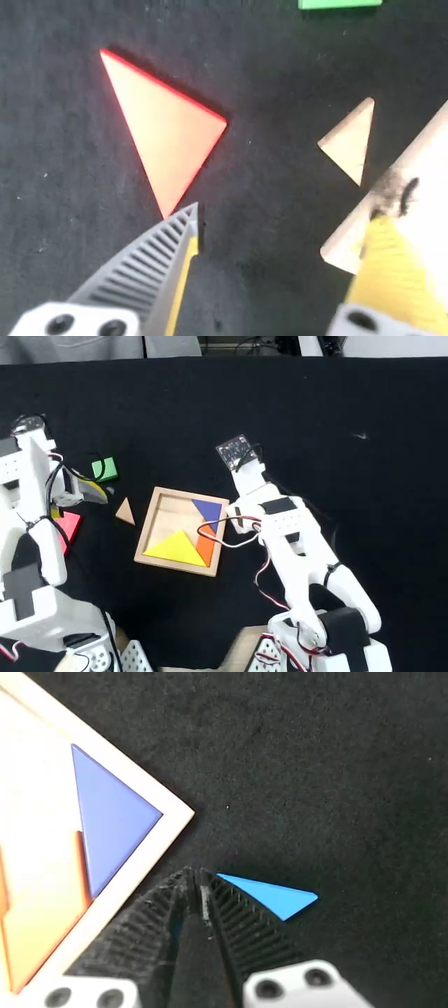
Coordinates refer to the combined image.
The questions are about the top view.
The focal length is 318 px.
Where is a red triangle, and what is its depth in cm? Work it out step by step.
Location: (164, 129)
Edges: (131, 134), (204, 105)
Apparent size = sqrt((204 - 131)^2 + (134 - 105)^2) = 79 px
Actual size: about 4.1 cm
Distance = focal length * actual size / apparent size = 318 * 4.1 / 79 = 16.5 cm
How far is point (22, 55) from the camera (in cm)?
14.8
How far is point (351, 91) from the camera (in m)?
0.159
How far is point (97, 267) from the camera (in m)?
0.209
